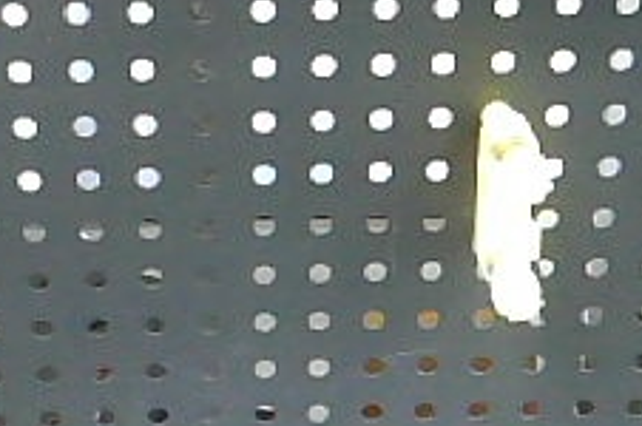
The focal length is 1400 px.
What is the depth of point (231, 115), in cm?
37.2
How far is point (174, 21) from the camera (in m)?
0.360
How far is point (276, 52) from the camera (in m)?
0.364
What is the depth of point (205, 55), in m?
0.364
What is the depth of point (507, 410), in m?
0.415
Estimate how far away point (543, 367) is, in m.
0.409
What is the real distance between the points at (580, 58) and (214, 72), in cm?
9.6
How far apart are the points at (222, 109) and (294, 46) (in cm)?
2.5
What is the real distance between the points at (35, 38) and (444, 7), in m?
0.105
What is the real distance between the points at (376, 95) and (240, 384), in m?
0.098
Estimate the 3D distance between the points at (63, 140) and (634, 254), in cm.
16.2
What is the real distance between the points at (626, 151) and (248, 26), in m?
0.109
